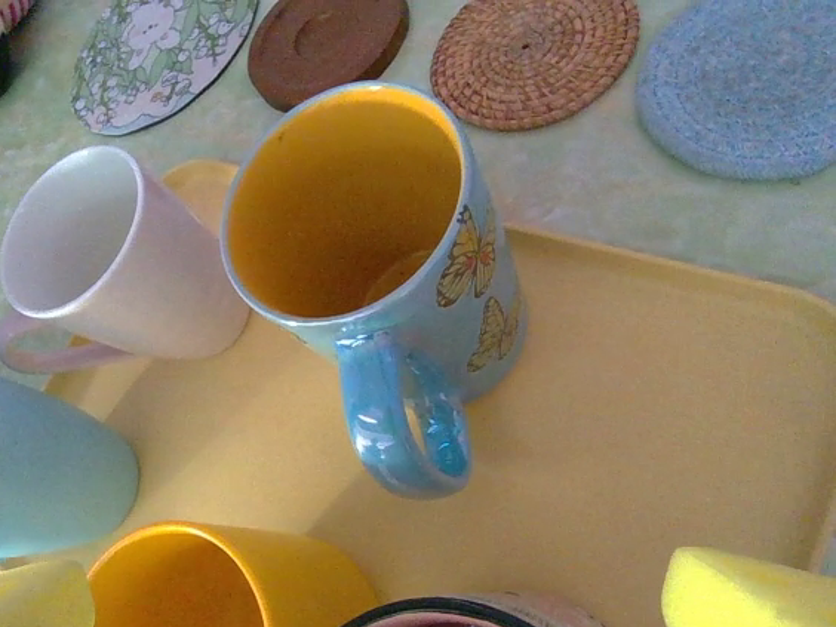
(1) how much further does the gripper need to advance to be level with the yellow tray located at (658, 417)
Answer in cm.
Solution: The yellow tray located at (658, 417) lies ahead of the gripper tips, along the gripper axis, by 12.6 centimetres.
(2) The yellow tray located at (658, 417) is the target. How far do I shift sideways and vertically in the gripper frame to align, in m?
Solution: In the end effector's frame, pointing the fingers straight at the yellow tray located at (658, 417) calls for a shift of 0.113 metres to the right and 0.044 metres down.
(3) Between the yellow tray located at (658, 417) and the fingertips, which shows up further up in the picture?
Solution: In the picture, the yellow tray located at (658, 417) appears further up.
